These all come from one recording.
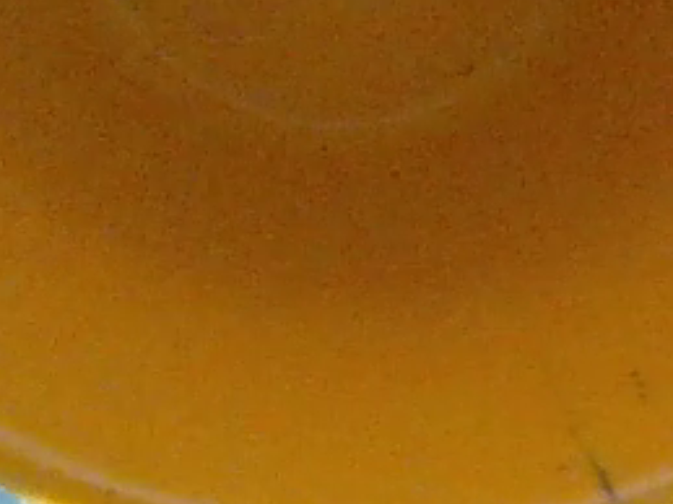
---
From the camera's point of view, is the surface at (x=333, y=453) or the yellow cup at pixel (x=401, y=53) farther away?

The farther one is the yellow cup at pixel (x=401, y=53).

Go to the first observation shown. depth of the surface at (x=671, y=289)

Depth: 7.0 cm.

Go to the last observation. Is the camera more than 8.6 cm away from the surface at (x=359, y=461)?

no

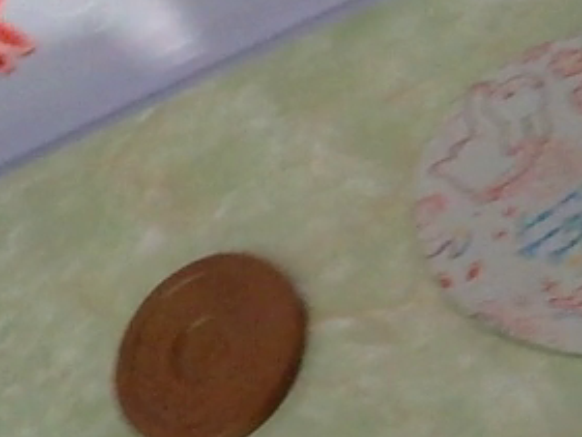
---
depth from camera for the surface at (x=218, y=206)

47.7 cm, roughly.

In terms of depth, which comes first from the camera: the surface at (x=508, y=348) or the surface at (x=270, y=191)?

The surface at (x=508, y=348) is the nearer one.

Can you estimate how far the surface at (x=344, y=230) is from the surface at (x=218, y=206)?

Just about 9.1 cm.

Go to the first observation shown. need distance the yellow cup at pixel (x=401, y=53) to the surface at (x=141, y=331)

~7.7 cm

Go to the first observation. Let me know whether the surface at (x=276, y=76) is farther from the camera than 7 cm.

yes

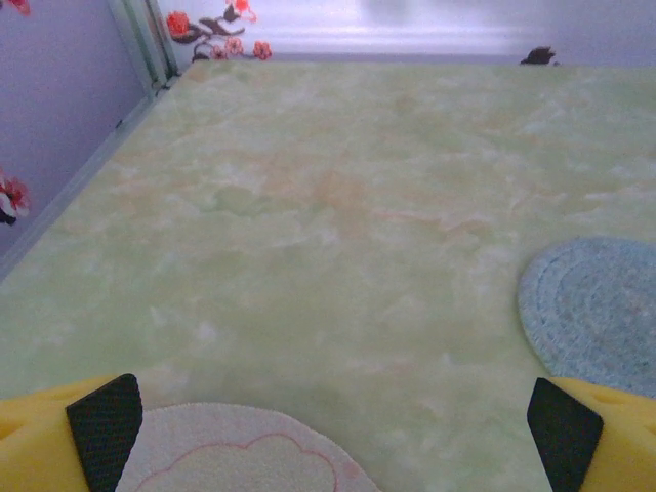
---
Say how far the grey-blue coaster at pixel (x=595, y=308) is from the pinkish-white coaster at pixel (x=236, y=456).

About 17.8 cm apart.

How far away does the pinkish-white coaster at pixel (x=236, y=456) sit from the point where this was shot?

It's roughly 16.0 cm from the lens.

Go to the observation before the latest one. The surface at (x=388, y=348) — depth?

The depth is 36.9 cm.

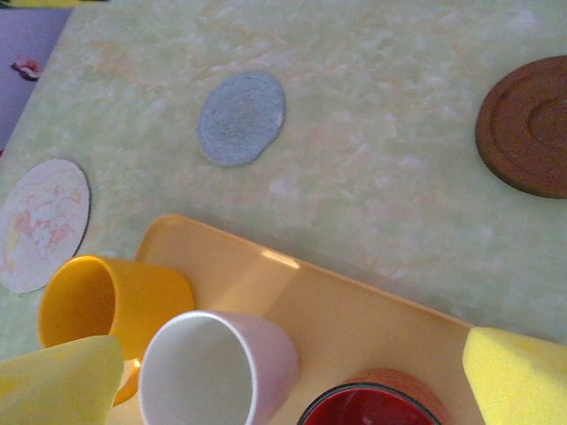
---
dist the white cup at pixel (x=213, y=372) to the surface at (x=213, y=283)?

About 8.6 cm.

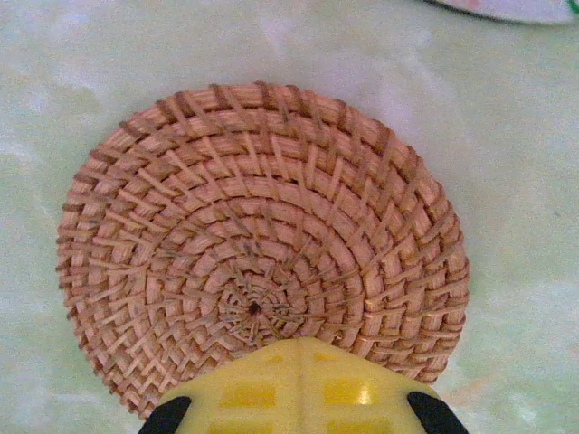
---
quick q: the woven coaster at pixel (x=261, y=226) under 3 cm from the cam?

no

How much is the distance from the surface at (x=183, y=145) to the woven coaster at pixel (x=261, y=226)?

2.6 cm

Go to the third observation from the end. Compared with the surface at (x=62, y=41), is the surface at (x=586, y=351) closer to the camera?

yes

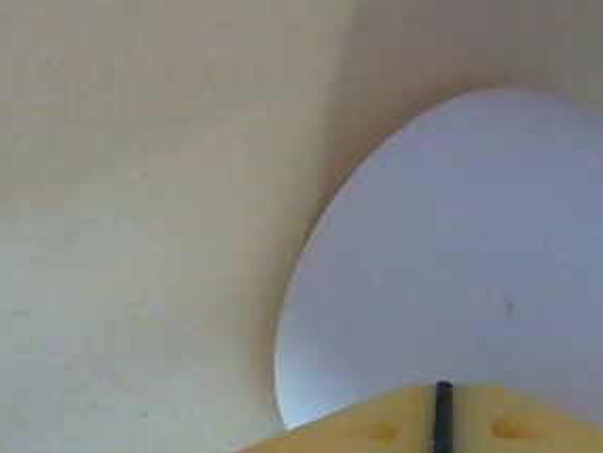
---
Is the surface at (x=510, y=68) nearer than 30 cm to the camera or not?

yes

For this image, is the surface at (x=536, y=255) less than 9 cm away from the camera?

no

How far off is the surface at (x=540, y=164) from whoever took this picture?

Around 12.7 cm.

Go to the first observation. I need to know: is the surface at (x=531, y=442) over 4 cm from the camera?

yes

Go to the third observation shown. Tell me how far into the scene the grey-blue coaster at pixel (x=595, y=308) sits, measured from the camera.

Roughly 19.4 cm from the viewpoint.

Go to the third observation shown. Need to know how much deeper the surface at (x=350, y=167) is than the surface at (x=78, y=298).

Around 6.4 cm, I think.

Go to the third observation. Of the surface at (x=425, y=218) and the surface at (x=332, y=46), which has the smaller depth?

The surface at (x=425, y=218).

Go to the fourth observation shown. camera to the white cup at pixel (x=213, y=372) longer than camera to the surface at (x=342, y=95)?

no

